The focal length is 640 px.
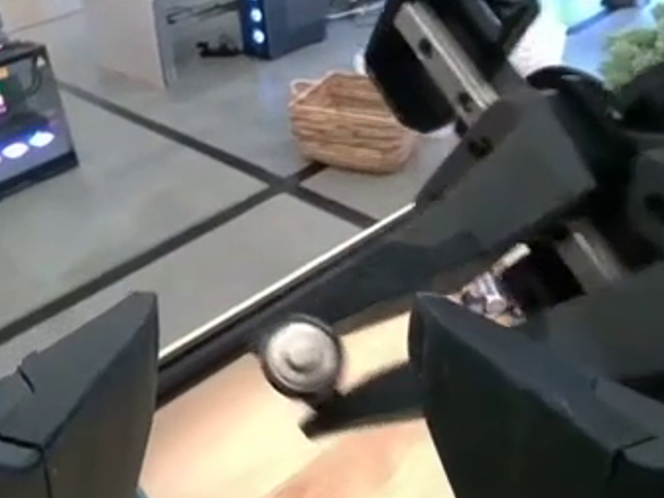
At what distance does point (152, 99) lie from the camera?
314.3cm

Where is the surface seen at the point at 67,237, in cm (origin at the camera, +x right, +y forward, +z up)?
(-92.8, 213.3, 3.9)

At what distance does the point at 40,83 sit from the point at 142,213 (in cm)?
73.7

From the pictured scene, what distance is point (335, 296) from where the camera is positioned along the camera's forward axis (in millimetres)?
135

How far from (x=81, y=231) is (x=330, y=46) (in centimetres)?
201.1

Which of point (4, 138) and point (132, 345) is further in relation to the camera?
point (4, 138)

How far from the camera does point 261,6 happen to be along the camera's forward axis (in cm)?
332.9

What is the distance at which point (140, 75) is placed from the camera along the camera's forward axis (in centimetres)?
332.2

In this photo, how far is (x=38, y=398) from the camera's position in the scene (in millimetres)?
65

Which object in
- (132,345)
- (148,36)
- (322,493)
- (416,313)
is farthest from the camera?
(148,36)

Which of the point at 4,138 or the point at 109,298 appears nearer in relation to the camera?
the point at 109,298

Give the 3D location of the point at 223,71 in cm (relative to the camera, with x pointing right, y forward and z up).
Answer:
(-59.5, 339.7, 96.9)

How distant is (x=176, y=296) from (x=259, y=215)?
0.467 m

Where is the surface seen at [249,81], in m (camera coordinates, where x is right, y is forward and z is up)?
(-0.431, 3.222, 0.862)

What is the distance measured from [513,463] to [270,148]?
100.47 inches

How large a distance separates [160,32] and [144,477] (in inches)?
122.06

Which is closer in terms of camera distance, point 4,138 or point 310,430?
point 310,430

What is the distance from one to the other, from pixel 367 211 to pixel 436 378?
2057mm

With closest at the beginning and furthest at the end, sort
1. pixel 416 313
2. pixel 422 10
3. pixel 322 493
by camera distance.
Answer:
pixel 416 313, pixel 422 10, pixel 322 493

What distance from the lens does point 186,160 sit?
2548 millimetres

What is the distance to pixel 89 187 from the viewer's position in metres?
2.410

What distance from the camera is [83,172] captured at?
2529 mm

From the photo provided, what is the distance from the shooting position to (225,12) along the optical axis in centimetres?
365.6
